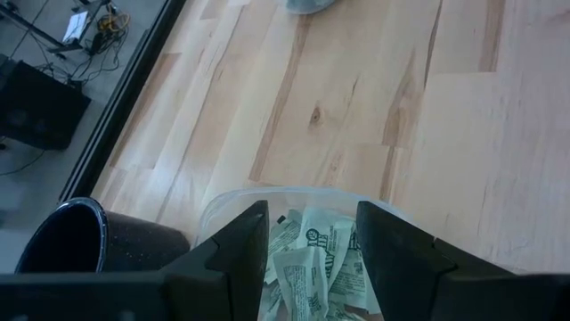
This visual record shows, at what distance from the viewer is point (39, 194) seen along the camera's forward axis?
84.49 inches

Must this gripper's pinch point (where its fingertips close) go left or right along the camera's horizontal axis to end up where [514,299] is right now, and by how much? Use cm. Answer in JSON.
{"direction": "right", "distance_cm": 2.3}

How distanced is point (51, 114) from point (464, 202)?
2685 millimetres

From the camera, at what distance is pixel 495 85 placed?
0.195 m

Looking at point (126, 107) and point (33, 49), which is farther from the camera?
point (33, 49)

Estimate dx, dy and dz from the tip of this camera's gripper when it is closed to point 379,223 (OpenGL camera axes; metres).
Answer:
(0.017, 0.001, 0.023)

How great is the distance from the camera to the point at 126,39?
2.454m

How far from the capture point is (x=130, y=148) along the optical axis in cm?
35.7

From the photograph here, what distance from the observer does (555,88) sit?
0.179 meters

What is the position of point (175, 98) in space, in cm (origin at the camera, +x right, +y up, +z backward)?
(-13.9, 8.0, -35.5)

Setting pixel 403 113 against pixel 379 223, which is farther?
pixel 403 113

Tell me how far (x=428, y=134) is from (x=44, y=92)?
266.8cm

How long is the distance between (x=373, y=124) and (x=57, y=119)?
2.629 metres

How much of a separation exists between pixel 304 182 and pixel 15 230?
9.208 ft

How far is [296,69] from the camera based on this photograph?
28.3cm

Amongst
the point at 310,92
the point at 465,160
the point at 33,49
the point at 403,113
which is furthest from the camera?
the point at 33,49

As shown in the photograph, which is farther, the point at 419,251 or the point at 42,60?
the point at 42,60

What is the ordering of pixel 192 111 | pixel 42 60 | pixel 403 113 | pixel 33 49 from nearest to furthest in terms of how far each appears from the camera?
1. pixel 403 113
2. pixel 192 111
3. pixel 42 60
4. pixel 33 49

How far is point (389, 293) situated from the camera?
0.264 ft

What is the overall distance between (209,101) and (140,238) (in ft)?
0.558

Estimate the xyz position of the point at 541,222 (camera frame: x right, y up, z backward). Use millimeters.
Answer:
(141, -33, -158)

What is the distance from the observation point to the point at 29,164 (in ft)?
7.780

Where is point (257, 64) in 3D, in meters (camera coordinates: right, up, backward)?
(-0.032, 0.106, -0.310)

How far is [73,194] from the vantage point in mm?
349

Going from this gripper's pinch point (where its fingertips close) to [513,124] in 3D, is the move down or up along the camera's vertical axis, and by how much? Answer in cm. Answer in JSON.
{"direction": "up", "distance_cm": 4.4}

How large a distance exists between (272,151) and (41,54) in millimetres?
3476

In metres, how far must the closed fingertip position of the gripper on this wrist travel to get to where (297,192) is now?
0.120
